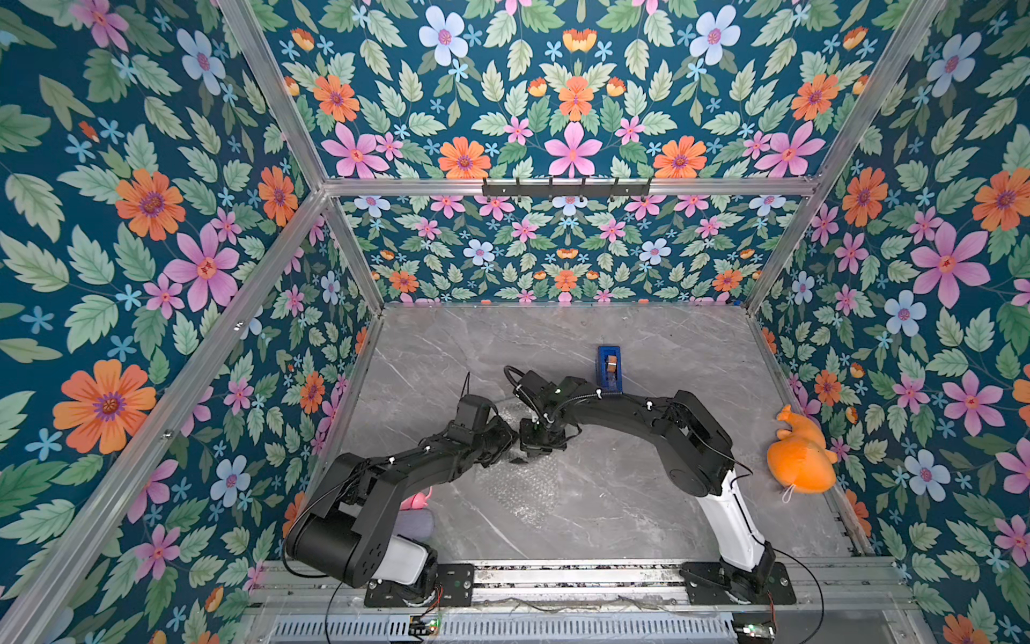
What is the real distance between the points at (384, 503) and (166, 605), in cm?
45.5
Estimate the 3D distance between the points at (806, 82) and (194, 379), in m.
1.221
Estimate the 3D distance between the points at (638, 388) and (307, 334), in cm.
83.3
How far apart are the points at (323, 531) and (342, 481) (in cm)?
5.4
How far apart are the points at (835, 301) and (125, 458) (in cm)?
132.0
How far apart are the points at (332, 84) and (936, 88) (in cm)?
112.3
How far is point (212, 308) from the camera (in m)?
0.670
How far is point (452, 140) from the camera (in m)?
0.876
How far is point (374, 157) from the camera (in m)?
0.905
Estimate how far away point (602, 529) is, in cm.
82.0
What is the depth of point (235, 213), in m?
0.714
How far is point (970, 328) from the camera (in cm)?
63.4
